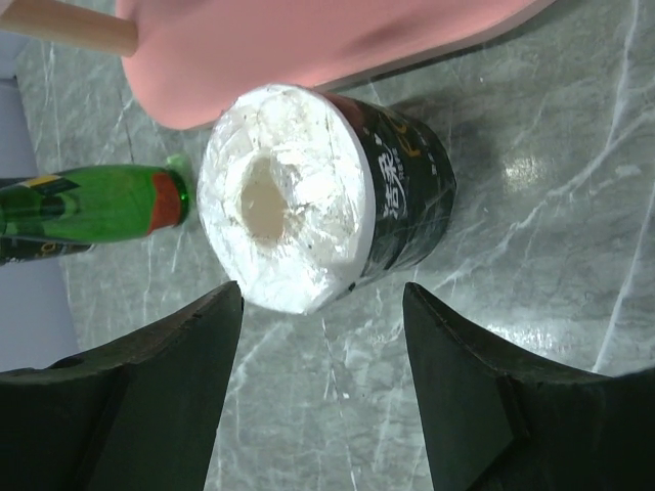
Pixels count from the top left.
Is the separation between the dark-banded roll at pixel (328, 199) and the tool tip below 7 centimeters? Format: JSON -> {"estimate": true}
